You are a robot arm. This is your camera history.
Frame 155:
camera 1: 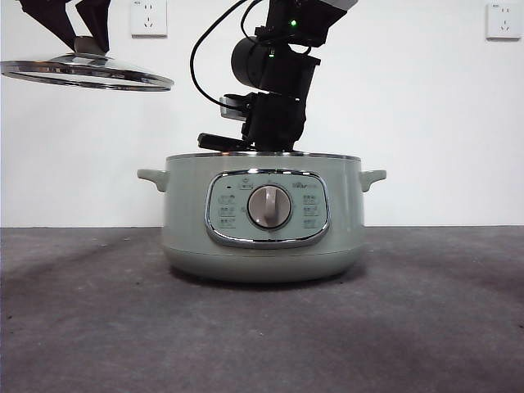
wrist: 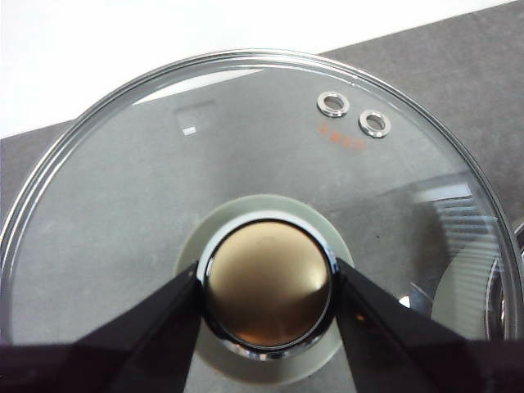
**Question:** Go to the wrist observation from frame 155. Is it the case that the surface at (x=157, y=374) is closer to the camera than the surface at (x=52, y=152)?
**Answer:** yes

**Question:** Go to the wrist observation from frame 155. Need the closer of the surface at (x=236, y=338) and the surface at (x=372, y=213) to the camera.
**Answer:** The closer one is the surface at (x=236, y=338).

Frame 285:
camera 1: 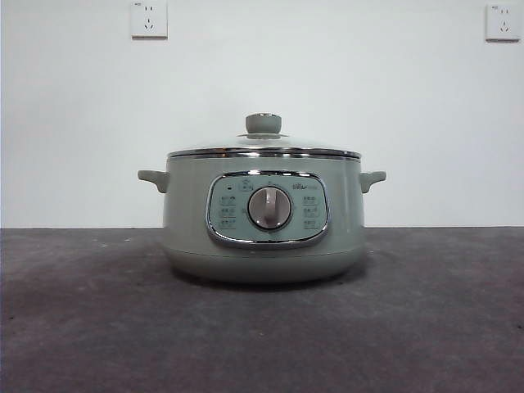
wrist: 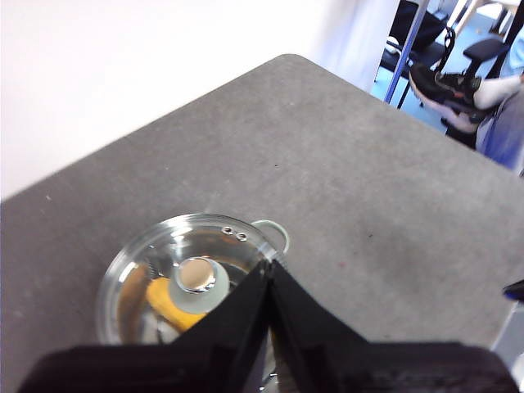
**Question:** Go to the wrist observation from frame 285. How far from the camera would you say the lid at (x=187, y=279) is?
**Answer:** 16.3 inches from the camera.

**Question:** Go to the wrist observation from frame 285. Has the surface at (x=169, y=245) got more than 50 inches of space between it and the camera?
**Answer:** no

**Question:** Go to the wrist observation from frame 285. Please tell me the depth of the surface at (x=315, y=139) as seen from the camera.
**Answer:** 34.2 inches.

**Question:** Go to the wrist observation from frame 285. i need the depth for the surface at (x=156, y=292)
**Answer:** About 20.4 inches.

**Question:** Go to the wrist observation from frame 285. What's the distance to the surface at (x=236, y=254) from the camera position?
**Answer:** It's roughly 20.9 inches from the lens.

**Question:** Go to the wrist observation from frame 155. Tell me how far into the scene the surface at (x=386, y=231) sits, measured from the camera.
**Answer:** Roughly 18.4 inches.

